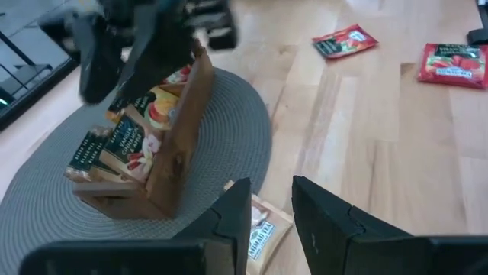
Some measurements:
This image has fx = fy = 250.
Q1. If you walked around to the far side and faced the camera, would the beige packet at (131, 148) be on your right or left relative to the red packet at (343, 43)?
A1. right

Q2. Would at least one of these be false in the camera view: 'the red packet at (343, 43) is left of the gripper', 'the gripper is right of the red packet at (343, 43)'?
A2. yes

